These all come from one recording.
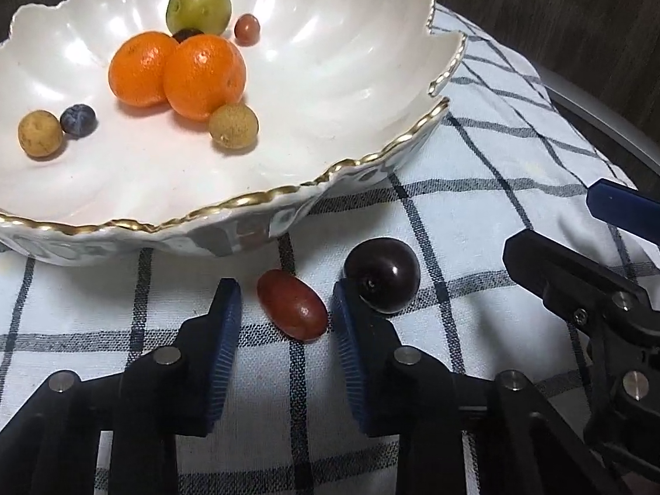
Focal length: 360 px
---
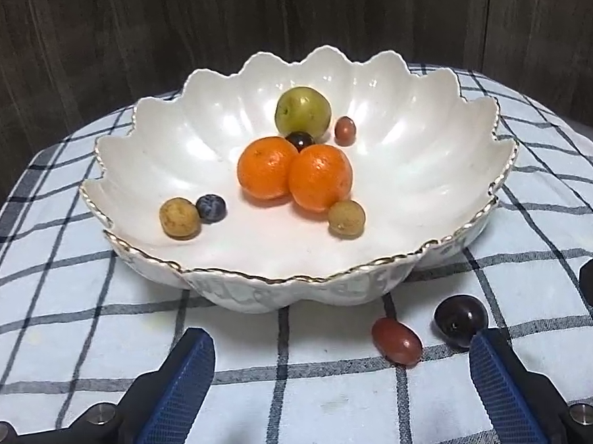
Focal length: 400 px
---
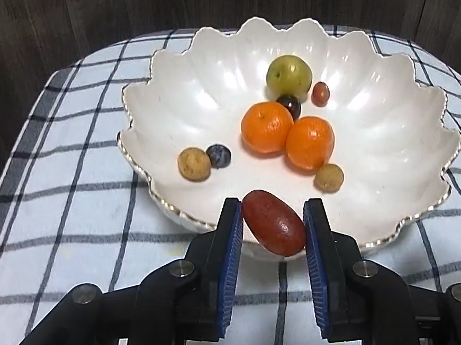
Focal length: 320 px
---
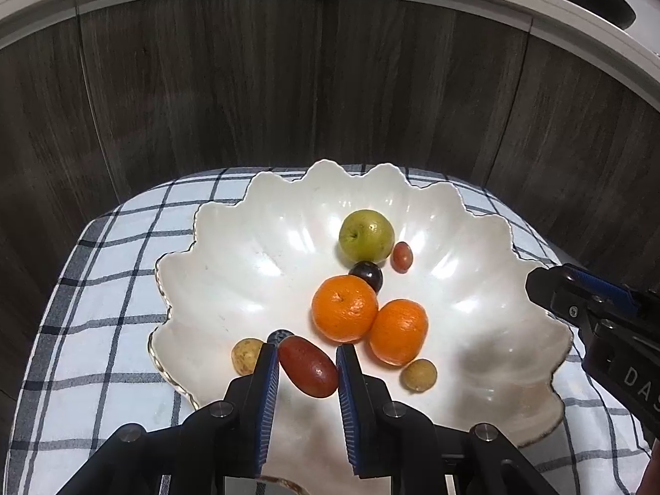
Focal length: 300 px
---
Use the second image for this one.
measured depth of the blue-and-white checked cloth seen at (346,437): 16.7 cm
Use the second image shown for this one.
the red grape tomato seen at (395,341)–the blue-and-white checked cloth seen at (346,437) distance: 5.3 cm
